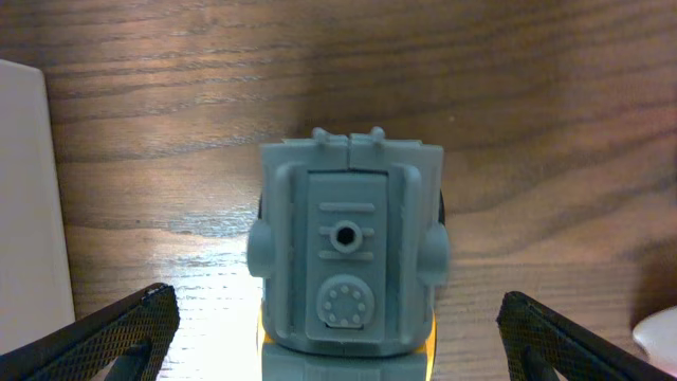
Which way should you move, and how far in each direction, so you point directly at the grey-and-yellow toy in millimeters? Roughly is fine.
I'd say 3 millimeters right and 28 millimeters up.
